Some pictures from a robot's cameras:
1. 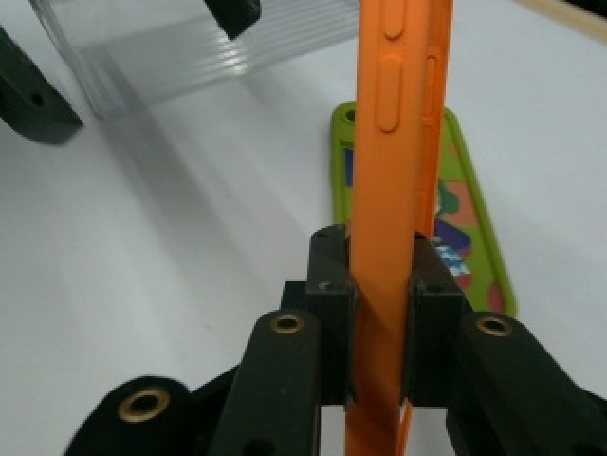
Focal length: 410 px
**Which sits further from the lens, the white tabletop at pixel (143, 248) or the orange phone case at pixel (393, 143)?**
The white tabletop.

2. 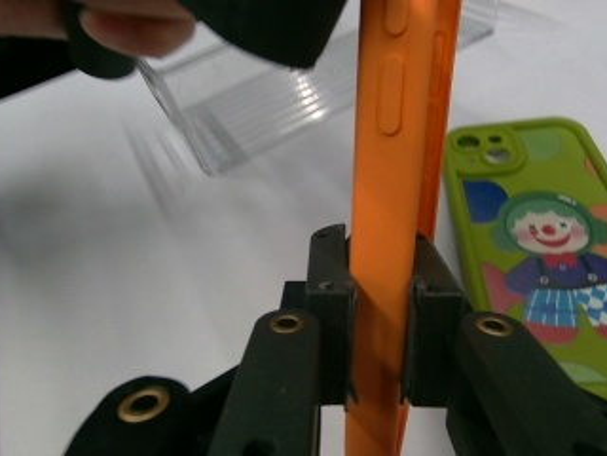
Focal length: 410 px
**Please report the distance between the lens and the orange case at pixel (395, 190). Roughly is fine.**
7 centimeters.

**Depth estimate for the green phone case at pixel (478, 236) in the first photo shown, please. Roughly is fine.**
19 centimeters.

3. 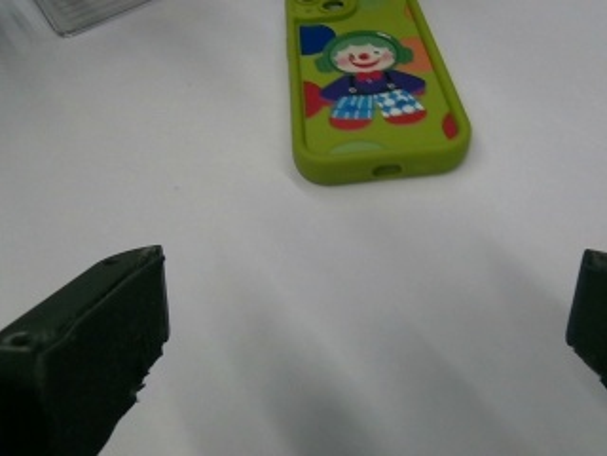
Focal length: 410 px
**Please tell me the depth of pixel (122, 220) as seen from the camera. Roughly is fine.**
18 centimeters.

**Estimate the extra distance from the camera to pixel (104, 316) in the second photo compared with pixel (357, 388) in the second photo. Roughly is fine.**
14 centimeters.

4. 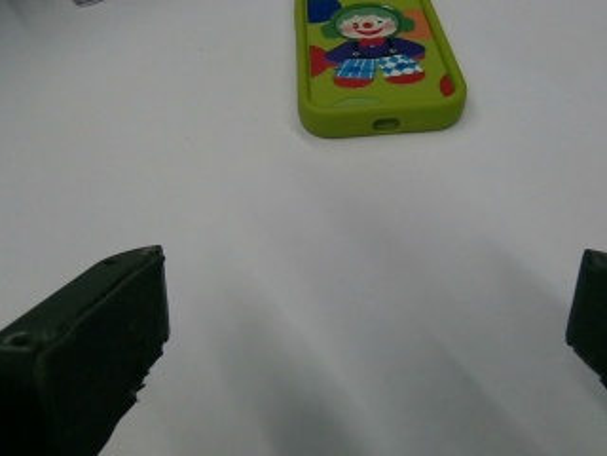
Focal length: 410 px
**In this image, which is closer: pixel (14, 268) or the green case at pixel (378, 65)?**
Pixel (14, 268).

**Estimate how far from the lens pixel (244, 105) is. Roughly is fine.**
20 centimeters.

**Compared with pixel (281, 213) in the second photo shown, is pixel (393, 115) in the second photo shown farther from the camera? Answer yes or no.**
No.

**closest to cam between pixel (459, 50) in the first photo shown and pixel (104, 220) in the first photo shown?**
Pixel (104, 220) in the first photo shown.

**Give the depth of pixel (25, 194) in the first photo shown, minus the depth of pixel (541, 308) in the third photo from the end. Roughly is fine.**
7 centimeters.

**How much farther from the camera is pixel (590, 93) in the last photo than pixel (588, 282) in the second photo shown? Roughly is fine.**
3 centimeters.

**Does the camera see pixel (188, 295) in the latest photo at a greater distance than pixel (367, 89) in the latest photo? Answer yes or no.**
No.

